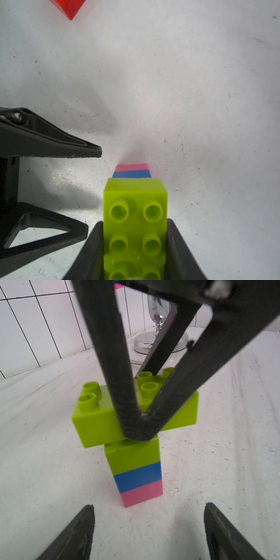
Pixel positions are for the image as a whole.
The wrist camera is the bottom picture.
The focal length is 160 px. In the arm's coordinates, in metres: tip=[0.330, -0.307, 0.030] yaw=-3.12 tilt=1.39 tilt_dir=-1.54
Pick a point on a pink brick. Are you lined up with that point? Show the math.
Pink brick: pixel (141, 493)
Spot straight below the gripper: (145, 509)
Offset right in the picture ~ -0.004 m
Offset up in the picture ~ 0.014 m
Picture right, in the arm's axes = (cos(yaw), sin(yaw)) = (cos(-3.12), sin(-3.12)) = (-1.000, -0.022)
Picture up, in the arm's axes = (-sin(yaw), cos(yaw)) = (0.022, -1.000)
Move = offset right * picture right + offset up * picture up = -0.004 * (-1.000, -0.022) + 0.014 * (0.022, -1.000) = (0.004, -0.014) m
Target = tip + move = (0.330, -0.307) + (0.004, -0.014) = (0.334, -0.321) m
Distance to move = sqrt(0.004**2 + (-0.014)**2) = 0.015 m
Lined up (within 0.02 m)? 0.015 < 0.02, so yes
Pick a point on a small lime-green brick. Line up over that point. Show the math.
Small lime-green brick: pixel (131, 454)
Spot straight below the gripper: (145, 509)
Offset right in the picture ~ -0.005 m
Offset up in the picture ~ 0.013 m
Picture right, in the arm's axes = (cos(yaw), sin(yaw)) = (cos(-3.12), sin(-3.12)) = (-1.000, -0.022)
Picture up, in the arm's axes = (-sin(yaw), cos(yaw)) = (0.022, -1.000)
Move = offset right * picture right + offset up * picture up = -0.005 * (-1.000, -0.022) + 0.013 * (0.022, -1.000) = (0.005, -0.013) m
Target = tip + move = (0.330, -0.307) + (0.005, -0.013) = (0.335, -0.320) m
Distance to move = sqrt(0.005**2 + (-0.013)**2) = 0.014 m
Lined up before the move (within 0.02 m)? 0.014 < 0.02, so yes
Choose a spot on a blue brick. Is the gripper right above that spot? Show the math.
Blue brick: pixel (137, 476)
Spot straight below the gripper: (145, 509)
Offset right in the picture ~ -0.004 m
Offset up in the picture ~ 0.014 m
Picture right, in the arm's axes = (cos(yaw), sin(yaw)) = (cos(-3.12), sin(-3.12)) = (-1.000, -0.022)
Picture up, in the arm's axes = (-sin(yaw), cos(yaw)) = (0.022, -1.000)
Move = offset right * picture right + offset up * picture up = -0.004 * (-1.000, -0.022) + 0.014 * (0.022, -1.000) = (0.004, -0.014) m
Target = tip + move = (0.330, -0.307) + (0.004, -0.014) = (0.334, -0.321) m
Distance to move = sqrt(0.004**2 + (-0.014)**2) = 0.015 m
Lined up (within 0.02 m)? 0.015 < 0.02, so yes
